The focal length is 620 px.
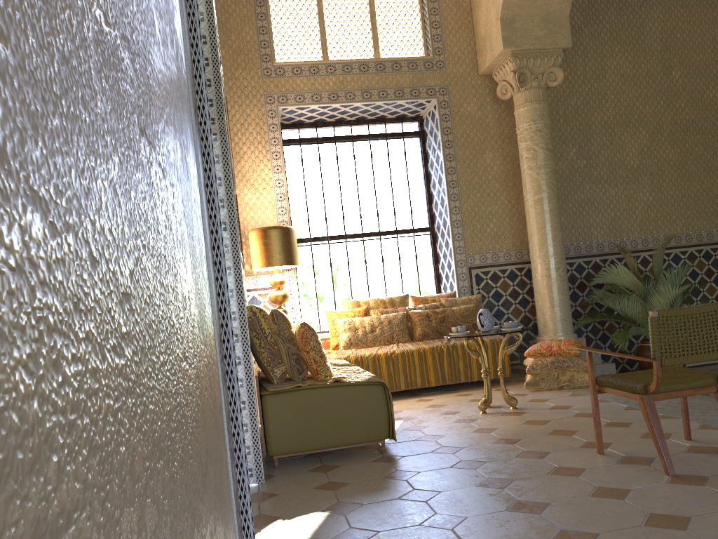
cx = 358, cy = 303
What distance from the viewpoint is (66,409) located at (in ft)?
1.27

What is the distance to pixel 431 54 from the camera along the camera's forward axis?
1105cm

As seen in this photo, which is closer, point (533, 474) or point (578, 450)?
point (533, 474)

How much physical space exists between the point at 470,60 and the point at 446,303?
4.42 m

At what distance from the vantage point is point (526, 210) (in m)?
10.6

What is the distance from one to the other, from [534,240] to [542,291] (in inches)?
34.3

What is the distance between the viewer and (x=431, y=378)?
374 inches

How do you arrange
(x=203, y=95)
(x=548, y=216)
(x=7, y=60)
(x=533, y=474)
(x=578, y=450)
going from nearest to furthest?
(x=7, y=60), (x=203, y=95), (x=533, y=474), (x=578, y=450), (x=548, y=216)

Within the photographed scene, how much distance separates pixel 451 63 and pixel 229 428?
10.5 meters

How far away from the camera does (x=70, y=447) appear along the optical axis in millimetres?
385

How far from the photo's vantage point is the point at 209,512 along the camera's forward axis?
1132mm

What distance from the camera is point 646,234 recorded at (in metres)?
11.6

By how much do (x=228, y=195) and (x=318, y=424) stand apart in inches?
90.1

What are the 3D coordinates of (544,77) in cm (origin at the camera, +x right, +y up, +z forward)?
(309, 378, 1035)

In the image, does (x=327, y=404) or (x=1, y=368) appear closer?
(x=1, y=368)

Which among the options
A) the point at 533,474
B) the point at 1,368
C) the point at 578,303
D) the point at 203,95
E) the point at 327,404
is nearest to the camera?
the point at 1,368

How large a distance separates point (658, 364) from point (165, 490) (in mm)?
4560

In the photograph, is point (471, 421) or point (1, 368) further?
point (471, 421)

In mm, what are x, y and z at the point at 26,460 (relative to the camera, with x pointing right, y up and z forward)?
(-168, -79, 314)

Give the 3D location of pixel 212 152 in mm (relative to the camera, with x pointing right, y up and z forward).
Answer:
(-484, 502, 2057)

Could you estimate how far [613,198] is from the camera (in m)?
11.5

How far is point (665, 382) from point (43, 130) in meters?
5.11

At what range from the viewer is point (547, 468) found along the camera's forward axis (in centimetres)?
501
